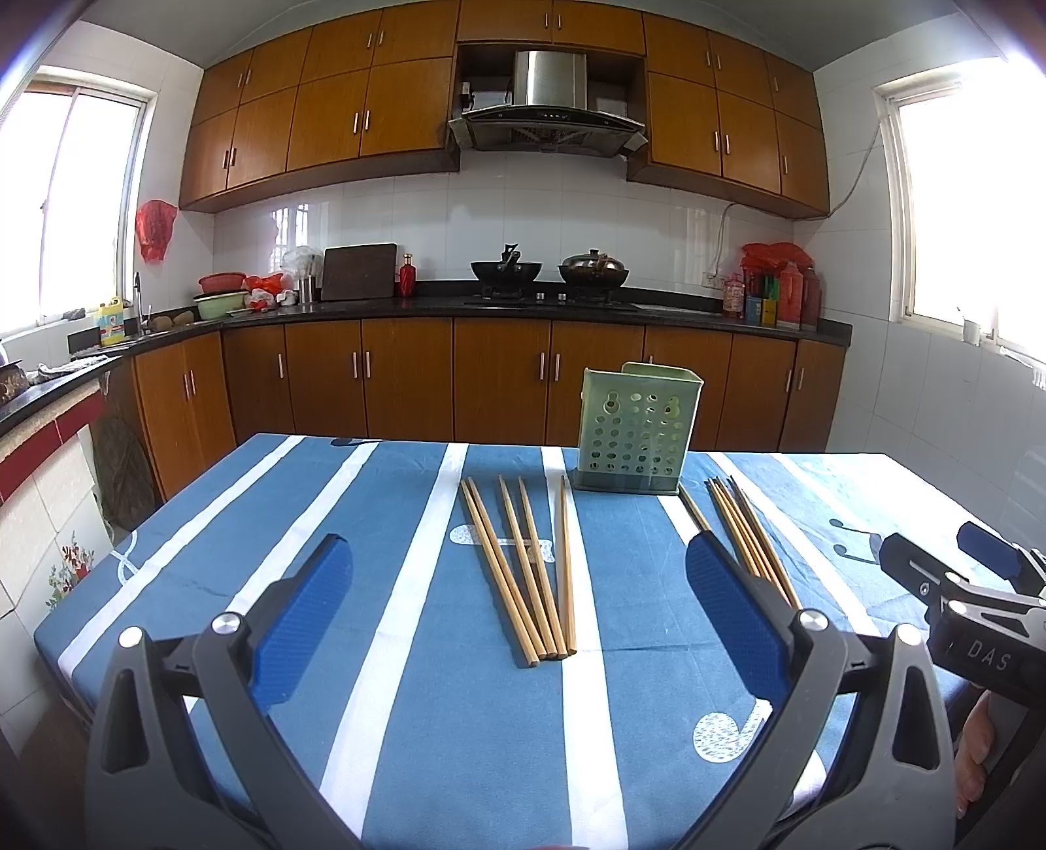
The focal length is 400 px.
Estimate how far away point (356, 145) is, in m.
1.351
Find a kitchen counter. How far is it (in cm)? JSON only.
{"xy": [523, 308], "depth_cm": 146.3}
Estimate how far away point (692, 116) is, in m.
1.321
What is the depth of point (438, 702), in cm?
19.5
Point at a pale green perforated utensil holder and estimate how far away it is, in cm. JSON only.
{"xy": [635, 429], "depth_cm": 42.5}
